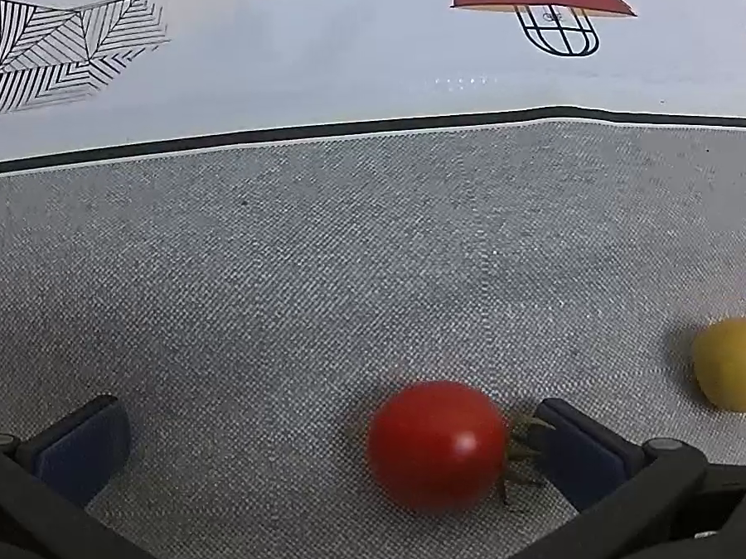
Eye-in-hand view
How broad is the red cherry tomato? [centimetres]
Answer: I'd say 3.1 centimetres.
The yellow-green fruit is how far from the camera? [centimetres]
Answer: 14.0 centimetres.
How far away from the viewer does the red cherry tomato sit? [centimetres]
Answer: The depth is 12.8 centimetres.
